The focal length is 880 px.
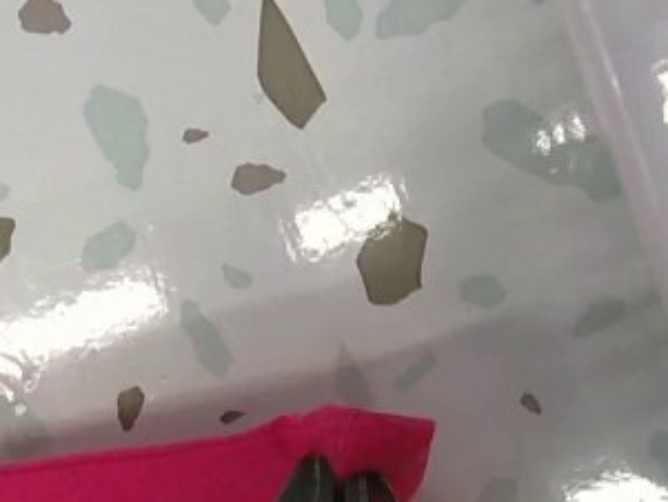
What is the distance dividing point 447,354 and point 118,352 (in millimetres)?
72

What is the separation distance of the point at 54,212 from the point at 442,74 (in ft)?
0.288

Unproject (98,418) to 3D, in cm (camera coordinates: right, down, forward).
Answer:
(-5.3, 3.8, 19.5)

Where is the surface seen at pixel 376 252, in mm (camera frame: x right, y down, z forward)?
(9, 1, 185)

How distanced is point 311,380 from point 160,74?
0.235 ft

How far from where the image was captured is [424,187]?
18.3 cm

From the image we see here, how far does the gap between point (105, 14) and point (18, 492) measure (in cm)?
10.4

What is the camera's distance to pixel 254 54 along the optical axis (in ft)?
0.611

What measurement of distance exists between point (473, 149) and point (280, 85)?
0.042 metres

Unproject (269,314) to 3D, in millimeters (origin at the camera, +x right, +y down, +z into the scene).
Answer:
(-14, 14, 188)

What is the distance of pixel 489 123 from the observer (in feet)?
0.591

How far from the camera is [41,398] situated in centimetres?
19.7

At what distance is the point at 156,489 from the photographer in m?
0.180

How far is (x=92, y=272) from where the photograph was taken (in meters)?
0.193

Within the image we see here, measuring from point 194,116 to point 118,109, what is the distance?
0.054 ft

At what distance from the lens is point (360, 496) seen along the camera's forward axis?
11.9 centimetres

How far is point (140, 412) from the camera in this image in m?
0.194

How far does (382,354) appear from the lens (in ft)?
0.608
